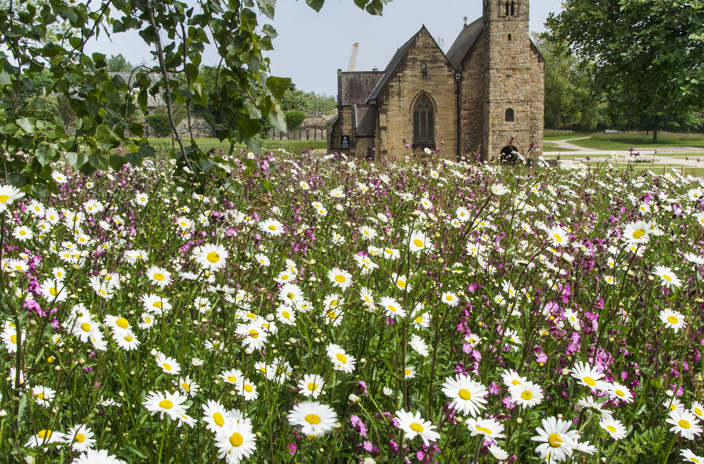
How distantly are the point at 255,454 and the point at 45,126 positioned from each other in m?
1.98

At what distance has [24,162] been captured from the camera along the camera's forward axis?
2.55 metres

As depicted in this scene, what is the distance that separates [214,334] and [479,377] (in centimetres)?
121

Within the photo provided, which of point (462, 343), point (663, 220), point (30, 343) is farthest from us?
point (663, 220)

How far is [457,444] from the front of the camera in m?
2.35

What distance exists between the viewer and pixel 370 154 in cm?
3562

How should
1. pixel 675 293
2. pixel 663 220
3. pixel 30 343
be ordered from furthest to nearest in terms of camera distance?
pixel 663 220 → pixel 675 293 → pixel 30 343

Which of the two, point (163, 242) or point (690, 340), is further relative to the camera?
point (163, 242)

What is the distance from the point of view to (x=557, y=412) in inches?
98.1

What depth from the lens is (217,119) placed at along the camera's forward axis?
8.70 feet

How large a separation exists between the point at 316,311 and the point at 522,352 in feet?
3.66

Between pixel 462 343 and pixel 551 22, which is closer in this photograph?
pixel 462 343

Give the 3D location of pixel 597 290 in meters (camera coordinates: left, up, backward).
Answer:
(-1.51, -0.36, -3.36)

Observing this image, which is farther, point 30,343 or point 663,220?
point 663,220

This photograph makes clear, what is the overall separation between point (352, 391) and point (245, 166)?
4.03ft

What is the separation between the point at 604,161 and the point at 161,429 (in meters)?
8.61

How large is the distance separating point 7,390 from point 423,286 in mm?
2210

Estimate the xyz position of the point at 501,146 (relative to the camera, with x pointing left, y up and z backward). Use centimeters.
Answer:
(-781, 449, -2843)

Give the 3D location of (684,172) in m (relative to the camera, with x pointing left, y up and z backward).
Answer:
(-6.53, 1.18, -10.71)

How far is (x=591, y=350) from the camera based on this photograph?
2810mm

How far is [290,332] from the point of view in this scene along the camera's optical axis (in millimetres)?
2865

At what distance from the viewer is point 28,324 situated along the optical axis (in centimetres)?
204

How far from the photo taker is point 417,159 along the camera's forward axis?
1036 cm
